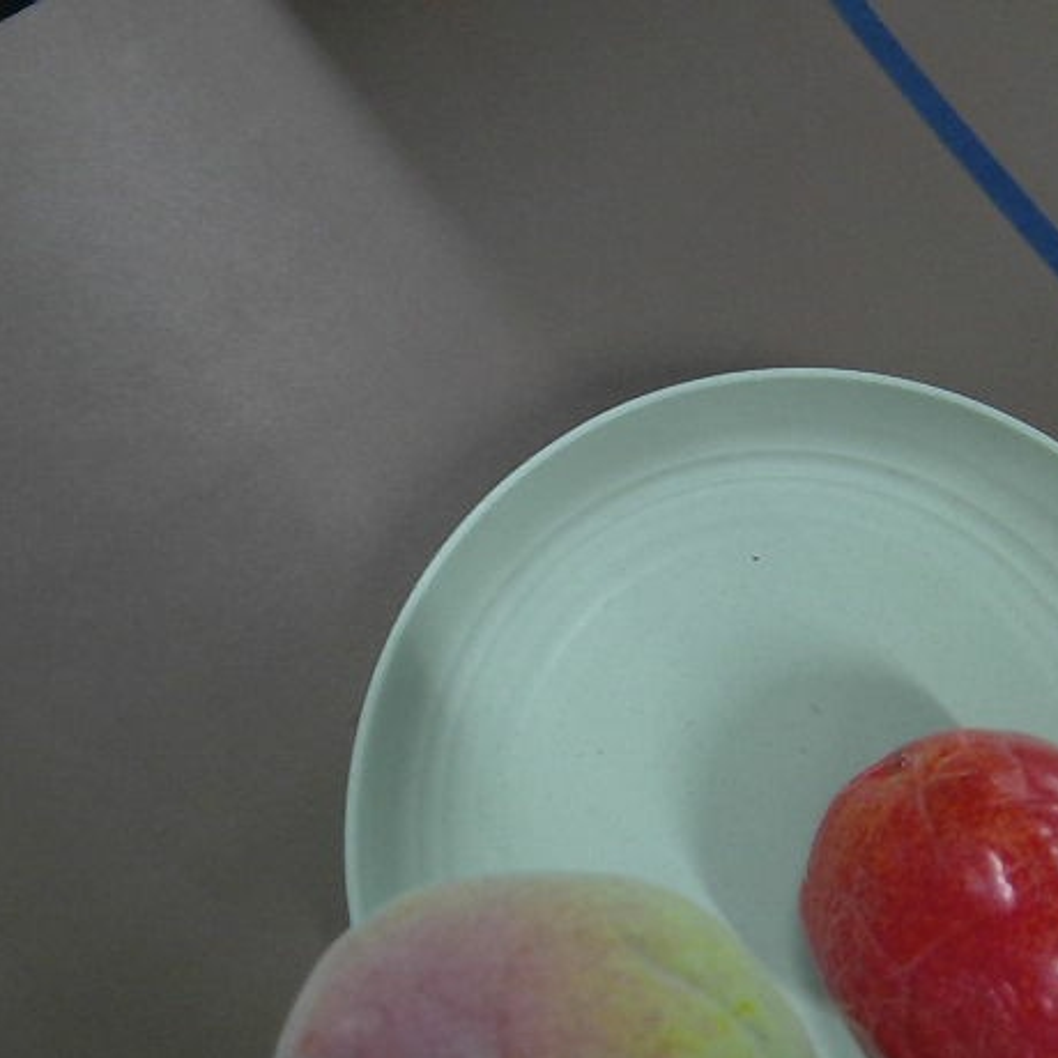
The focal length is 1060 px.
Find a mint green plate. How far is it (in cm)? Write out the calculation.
Position in the image: (760, 580)
Endpoints: (734, 923), (920, 384)
Apparent size = sqrt((920 - 734)^2 + (923 - 384)^2) = 570 px
Physical size ≈ 15.3 cm
Distance from the camera = focal length * physical size / apparent size = 1060 * 15.3 / 570 = 28.5 cm
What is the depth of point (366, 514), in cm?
30.5
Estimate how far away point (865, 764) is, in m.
0.284
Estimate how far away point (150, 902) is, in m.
0.283
